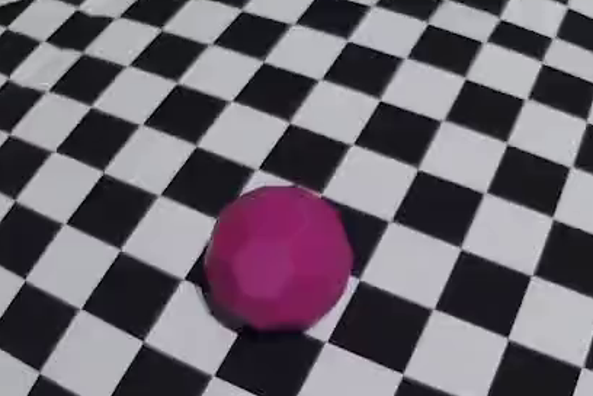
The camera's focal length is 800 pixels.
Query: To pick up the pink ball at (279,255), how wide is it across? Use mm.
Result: 33
